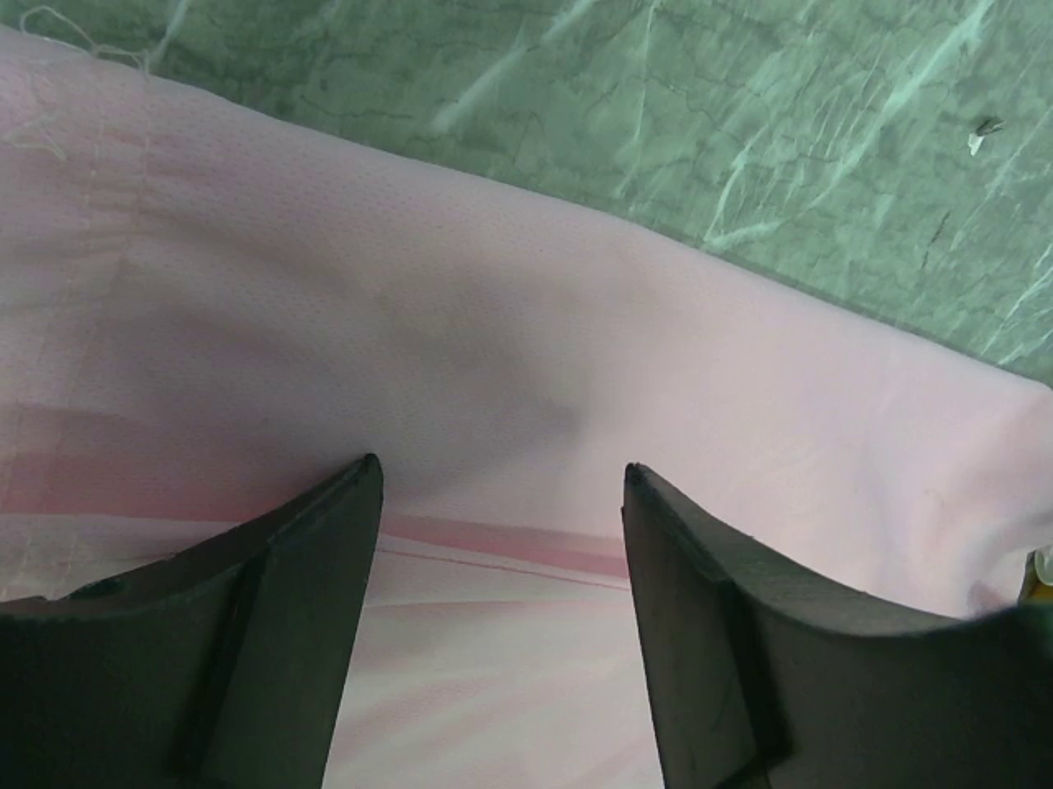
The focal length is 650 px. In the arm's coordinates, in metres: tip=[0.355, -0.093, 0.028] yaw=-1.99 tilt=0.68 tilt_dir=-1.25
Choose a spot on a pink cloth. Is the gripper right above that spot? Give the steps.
Pink cloth: at (250, 303)
Spot straight below the gripper: (468, 444)
Offset right in the picture: about -0.045 m
Offset up in the picture: about 0.044 m
Picture right, in the arm's axes = (cos(yaw), sin(yaw)) = (cos(-1.99), sin(-1.99)) = (-0.407, -0.913)
Picture up, in the arm's axes = (-sin(yaw), cos(yaw)) = (0.913, -0.407)
Move = offset right * picture right + offset up * picture up = -0.045 * (-0.407, -0.913) + 0.044 * (0.913, -0.407) = (0.058, 0.023) m
Goal = tip + move = (0.355, -0.093) + (0.058, 0.023) = (0.413, -0.070) m
Length of the move = sqrt(0.058^2 + 0.023^2) = 0.062 m
Lined up (within 0.02 m)? 0.062 >= 0.02, so no
